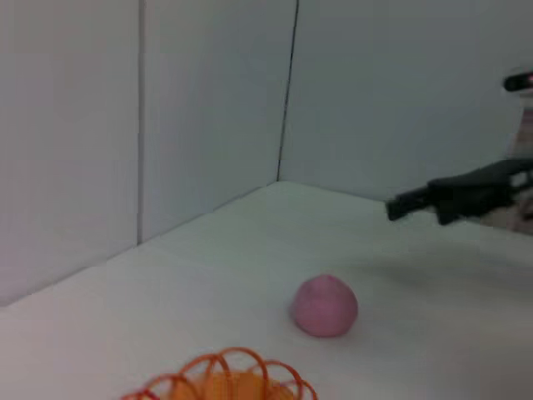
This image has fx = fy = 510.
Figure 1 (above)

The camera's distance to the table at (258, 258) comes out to 0.64 metres.
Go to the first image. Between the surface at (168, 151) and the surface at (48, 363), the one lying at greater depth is the surface at (168, 151).
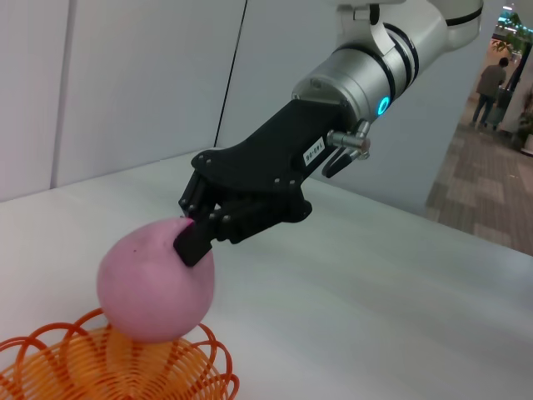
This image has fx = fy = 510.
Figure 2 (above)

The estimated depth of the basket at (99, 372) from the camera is 0.31 metres.
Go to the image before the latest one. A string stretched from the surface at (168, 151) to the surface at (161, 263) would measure 0.15 metres.
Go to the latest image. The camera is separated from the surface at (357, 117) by 0.34 metres.
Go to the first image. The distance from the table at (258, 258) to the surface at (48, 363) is 0.28 metres.
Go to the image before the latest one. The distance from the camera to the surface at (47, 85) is 0.48 metres.
